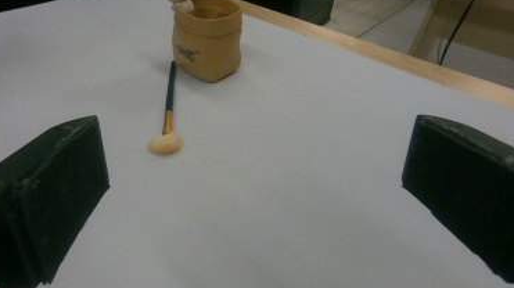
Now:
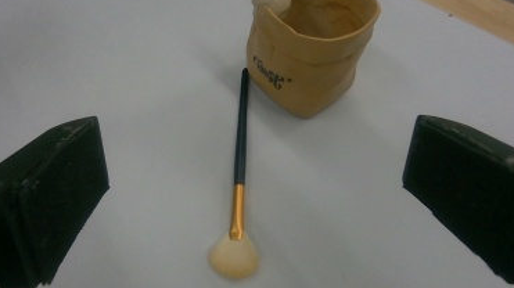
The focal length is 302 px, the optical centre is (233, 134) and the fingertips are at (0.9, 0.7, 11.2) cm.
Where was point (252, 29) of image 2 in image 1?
[174, 29]
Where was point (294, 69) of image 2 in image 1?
[199, 43]
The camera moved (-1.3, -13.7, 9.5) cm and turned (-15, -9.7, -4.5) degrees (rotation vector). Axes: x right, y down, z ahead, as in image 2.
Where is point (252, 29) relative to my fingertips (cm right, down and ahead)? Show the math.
Same point in image 1: (174, 29)
Lens distortion: small
Without the rotation = (174, 29) rotated by (15, 9.7, 4.5) degrees = (234, -71)
Disparity in y = -71 - 29 = -100 px
Pixels from centre = -71 - 134 = -205 px
Depth = (focal length * move down - pixels from centre * move ahead) / disparity = (302 * (-13.7) - (-205) * 9.5) / (-100) = (-4137.4 - (-1947.5)) / (-100) = -2189.9 / (-100) = 21.9 cm
Right of the camera = (x - centre x) * depth / focal length = (252 - 233) * 21.9 / 302 = 1.4 cm
Down from the camera = (y - centre y) * depth / focal length = (29 - 134) * 21.9 / 302 = -7.6 cm
Offset = (right, down, depth) - fingertips = (1.4, -7.6, 21.9) - (0.9, 0.7, 11.2) = (0.5, -8.3, 10.7) cm
Between the fingers? no
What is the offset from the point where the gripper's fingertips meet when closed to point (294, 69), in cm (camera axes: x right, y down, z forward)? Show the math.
Same point in image 1: (199, 43)
Lens distortion: small
Without the rotation = (199, 43) rotated by (15, 9.7, 4.5) degrees = (261, -53)
Disparity in y = -53 - 69 = -122 px
Pixels from centre = -53 - 134 = -187 px
Depth = (focal length * move down - pixels from centre * move ahead) / disparity = (302 * (-13.7) - (-187) * 9.5) / (-122) = (-4137.4 - (-1776.5)) / (-122) = -2360.9 / (-122) = 19.4 cm
Right of the camera = (x - centre x) * depth / focal length = (294 - 233) * 19.4 / 302 = 3.9 cm
Down from the camera = (y - centre y) * depth / focal length = (69 - 134) * 19.4 / 302 = -4.2 cm
Offset = (right, down, depth) - fingertips = (3.9, -4.2, 19.4) - (0.9, 0.7, 11.2) = (3.0, -4.9, 8.2) cm
Between the fingers? no
